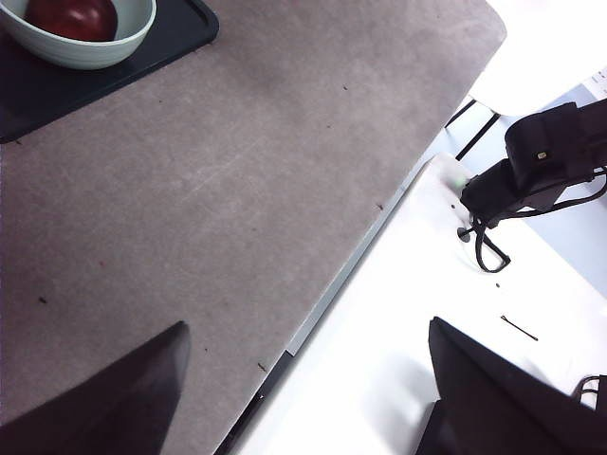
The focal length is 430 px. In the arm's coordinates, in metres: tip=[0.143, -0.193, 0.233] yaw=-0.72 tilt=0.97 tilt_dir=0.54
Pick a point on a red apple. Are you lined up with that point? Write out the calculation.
Red apple: pixel (77, 19)
Spot straight below the gripper: (182, 424)
Offset right in the picture ≈ -0.129 m
Offset up in the picture ≈ 0.264 m
Picture right, in the arm's axes = (cos(yaw), sin(yaw)) = (cos(-0.72), sin(-0.72)) = (0.752, -0.659)
Picture up, in the arm's axes = (-sin(yaw), cos(yaw)) = (0.659, 0.752)
Move = offset right × picture right + offset up × picture up = -0.129 × (0.752, -0.659) + 0.264 × (0.659, 0.752) = (0.077, 0.284) m
Target = tip + move = (0.143, -0.193) + (0.077, 0.284) = (0.220, 0.091) m
Length of the move = √(0.077² + 0.284²) = 0.294 m
Lined up (within 0.02 m)? 0.294 ≥ 0.02, so no
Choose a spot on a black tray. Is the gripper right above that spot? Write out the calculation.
Black tray: pixel (41, 90)
Spot straight below the gripper: (182, 424)
Offset right in the picture ≈ -0.146 m
Offset up in the picture ≈ 0.231 m
Picture right, in the arm's axes = (cos(yaw), sin(yaw)) = (cos(-0.72), sin(-0.72)) = (0.752, -0.659)
Picture up, in the arm's axes = (-sin(yaw), cos(yaw)) = (0.659, 0.752)
Move = offset right × picture right + offset up × picture up = -0.146 × (0.752, -0.659) + 0.231 × (0.659, 0.752) = (0.042, 0.270) m
Target = tip + move = (0.143, -0.193) + (0.042, 0.270) = (0.185, 0.077) m
Length of the move = √(0.042² + 0.270²) = 0.273 m
Lined up (within 0.02 m)? 0.273 ≥ 0.02, so no
